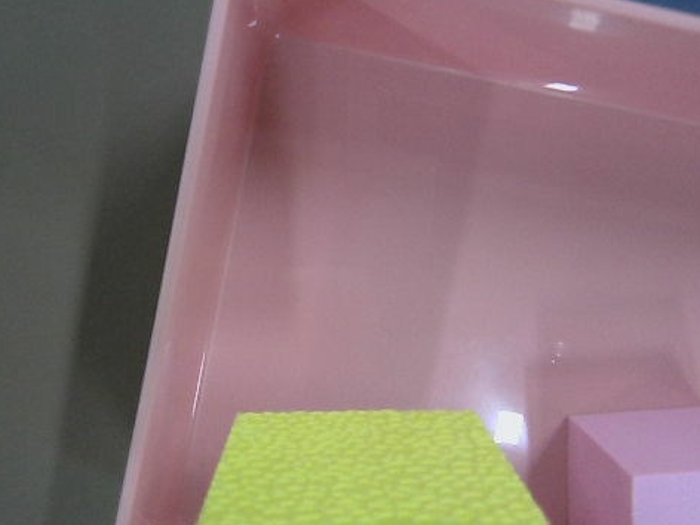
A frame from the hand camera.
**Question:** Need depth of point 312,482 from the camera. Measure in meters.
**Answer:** Maybe 0.150 m.

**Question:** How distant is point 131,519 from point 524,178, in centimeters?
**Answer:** Roughly 20.7 cm in a straight line.

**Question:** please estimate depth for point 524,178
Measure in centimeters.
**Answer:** I'd estimate 30.4 cm.

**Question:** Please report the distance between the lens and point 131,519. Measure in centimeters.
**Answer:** That's 20.4 cm.

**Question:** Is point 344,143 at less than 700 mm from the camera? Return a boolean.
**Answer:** True

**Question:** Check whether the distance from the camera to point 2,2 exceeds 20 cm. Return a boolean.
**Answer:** True

